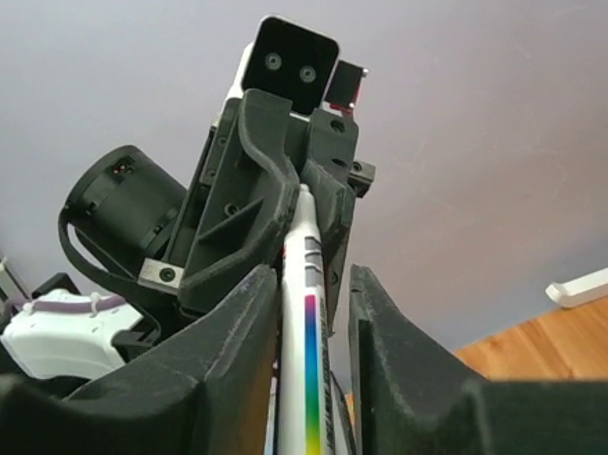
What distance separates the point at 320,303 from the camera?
13.4 cm or so.
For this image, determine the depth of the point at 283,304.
Maybe 13.4 cm.
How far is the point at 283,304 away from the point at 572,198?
Somewhere around 71.1 cm.
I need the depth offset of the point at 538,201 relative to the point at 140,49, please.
The point at 538,201 is farther by 11.9 cm.
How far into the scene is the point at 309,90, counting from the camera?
29.6 cm or so.
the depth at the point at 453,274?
Somewhere near 77.8 cm.
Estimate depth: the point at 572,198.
74.9 cm, roughly.
